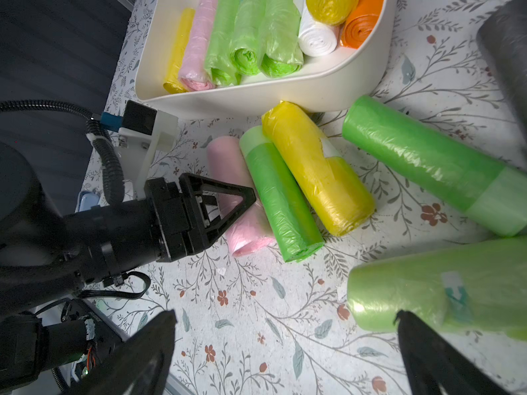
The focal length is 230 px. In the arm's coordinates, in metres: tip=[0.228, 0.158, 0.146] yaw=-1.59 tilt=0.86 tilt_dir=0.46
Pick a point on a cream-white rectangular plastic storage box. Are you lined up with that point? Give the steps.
Cream-white rectangular plastic storage box: at (272, 93)
Spot straight below the gripper: (347, 297)
Offset right in the image ≈ -0.058 m
Offset up in the image ≈ 0.178 m
Image right, in the arm's axes = (cos(yaw), sin(yaw)) = (cos(-1.59), sin(-1.59)) = (-0.019, -1.000)
Image up, in the arm's axes = (-sin(yaw), cos(yaw)) = (1.000, -0.019)
Move = offset right × image right + offset up × image up = -0.058 × (-0.019, -1.000) + 0.178 × (1.000, -0.019) = (0.179, 0.055) m
Goal = tip + move = (0.228, 0.158) + (0.179, 0.055) = (0.407, 0.213) m
Length of the move = √(0.179² + 0.055²) = 0.187 m
Lined up (within 0.02 m)? 0.187 ≥ 0.02, so no
